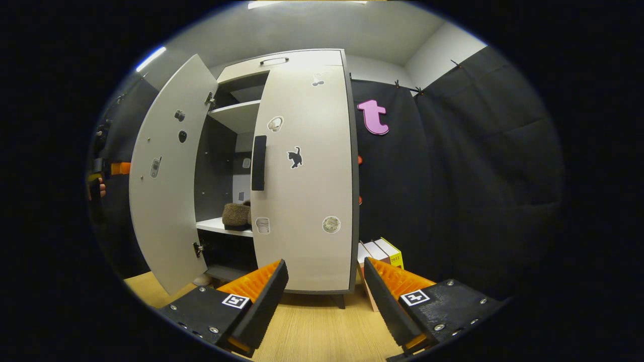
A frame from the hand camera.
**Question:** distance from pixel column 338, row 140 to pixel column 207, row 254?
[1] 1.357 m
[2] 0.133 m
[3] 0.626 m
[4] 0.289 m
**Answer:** 3

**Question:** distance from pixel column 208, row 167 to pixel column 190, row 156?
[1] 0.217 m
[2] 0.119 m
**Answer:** 2

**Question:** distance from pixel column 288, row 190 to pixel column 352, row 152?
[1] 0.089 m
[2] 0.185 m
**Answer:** 2

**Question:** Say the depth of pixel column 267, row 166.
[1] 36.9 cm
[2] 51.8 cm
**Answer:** 1

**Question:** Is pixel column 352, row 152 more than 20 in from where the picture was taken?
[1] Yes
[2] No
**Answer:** 2

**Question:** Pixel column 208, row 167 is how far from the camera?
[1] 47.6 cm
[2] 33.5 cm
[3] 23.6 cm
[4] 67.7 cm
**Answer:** 1

